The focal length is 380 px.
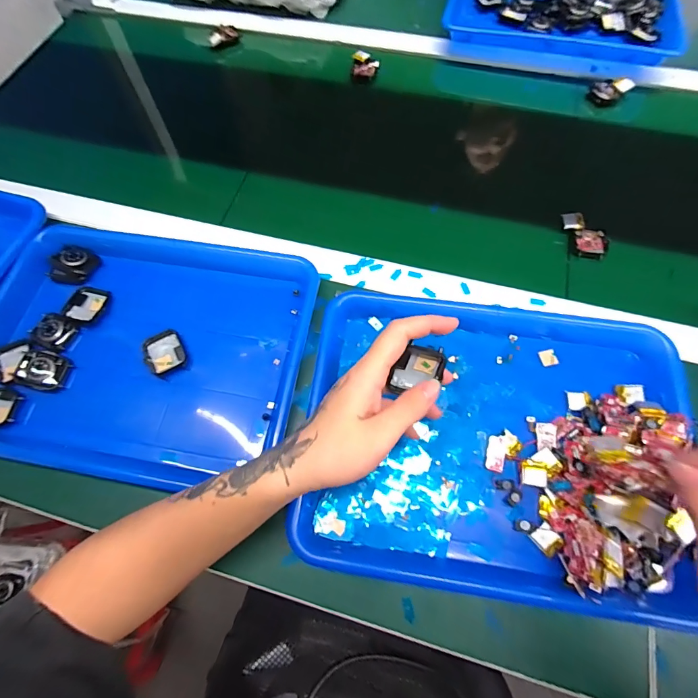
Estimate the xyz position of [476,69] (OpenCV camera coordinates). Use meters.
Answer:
(0.203, -0.446, 0.613)

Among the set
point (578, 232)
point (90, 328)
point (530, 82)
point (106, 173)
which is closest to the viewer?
point (90, 328)

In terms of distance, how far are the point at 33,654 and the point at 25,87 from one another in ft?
2.671

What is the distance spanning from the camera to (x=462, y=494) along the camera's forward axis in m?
0.335

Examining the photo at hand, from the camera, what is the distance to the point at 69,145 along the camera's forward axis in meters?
0.724

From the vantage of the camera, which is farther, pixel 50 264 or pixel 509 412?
pixel 50 264

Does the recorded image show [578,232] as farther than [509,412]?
Yes

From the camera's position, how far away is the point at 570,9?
565 mm

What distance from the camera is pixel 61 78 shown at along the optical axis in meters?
0.663

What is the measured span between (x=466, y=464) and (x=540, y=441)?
7.0cm

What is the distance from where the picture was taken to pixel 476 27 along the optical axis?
1.890 ft

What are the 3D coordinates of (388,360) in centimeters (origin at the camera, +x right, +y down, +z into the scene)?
(2.6, 0.8, 25.6)

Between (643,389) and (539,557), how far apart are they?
18.3 centimetres

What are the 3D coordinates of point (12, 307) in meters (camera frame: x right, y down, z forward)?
(-0.354, -0.043, 0.388)

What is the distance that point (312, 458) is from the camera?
0.791ft

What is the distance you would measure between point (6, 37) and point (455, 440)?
1.627 metres

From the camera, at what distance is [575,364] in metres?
0.379

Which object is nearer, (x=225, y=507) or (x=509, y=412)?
(x=225, y=507)

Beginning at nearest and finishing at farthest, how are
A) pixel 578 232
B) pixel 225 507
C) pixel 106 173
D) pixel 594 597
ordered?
pixel 225 507 → pixel 594 597 → pixel 578 232 → pixel 106 173

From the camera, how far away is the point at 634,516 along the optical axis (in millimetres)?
266

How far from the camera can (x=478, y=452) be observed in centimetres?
34.7

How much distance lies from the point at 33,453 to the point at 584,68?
2.807ft

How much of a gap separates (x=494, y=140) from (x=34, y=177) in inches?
41.51
